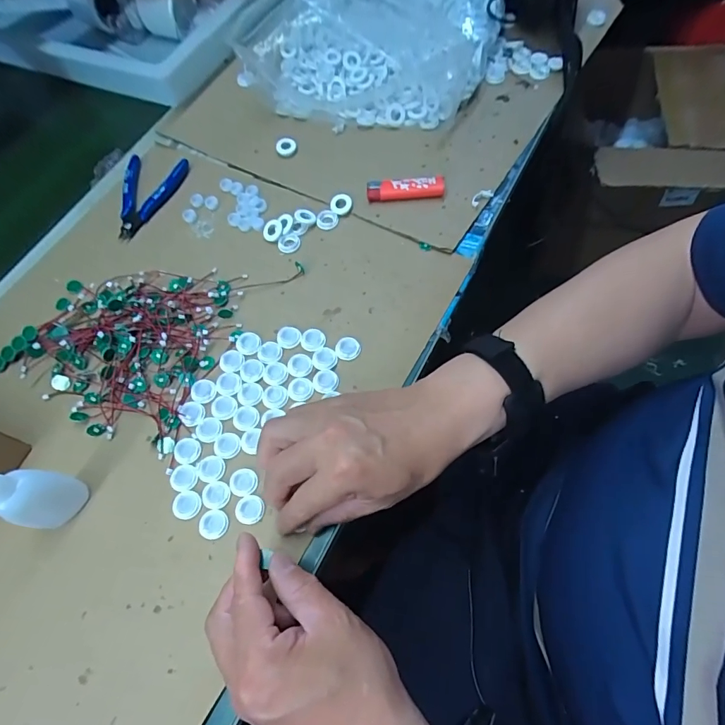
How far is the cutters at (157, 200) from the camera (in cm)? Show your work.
Opposite edges: (132, 154), (132, 238)
Physical span: about 9.3 cm
Span in pixels = 238 - 154 = 84 px
Focal length: about 420 px
Distance from the camera = focal length * physical span / span in pixels = 420 * 9.3 / 84 = 46.5 cm
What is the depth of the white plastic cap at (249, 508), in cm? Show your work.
Opposite edges: (249, 495), (249, 525)
Physical span: about 2.4 cm
Span in pixels = 525 - 495 = 30 px
Distance from the camera = focal length * physical span / span in pixels = 420 * 2.4 / 30 = 33.6 cm
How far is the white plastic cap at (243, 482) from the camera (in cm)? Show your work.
Opposite edges: (243, 468), (243, 497)
Physical span: about 2.4 cm
Span in pixels = 497 - 468 = 29 px
Distance from the camera = focal length * physical span / span in pixels = 420 * 2.4 / 29 = 34.8 cm
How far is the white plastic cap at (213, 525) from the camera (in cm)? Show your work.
Opposite edges: (214, 509), (214, 540)
Physical span: about 2.5 cm
Span in pixels = 540 - 509 = 31 px
Distance from the camera = focal length * physical span / span in pixels = 420 * 2.5 / 31 = 33.9 cm
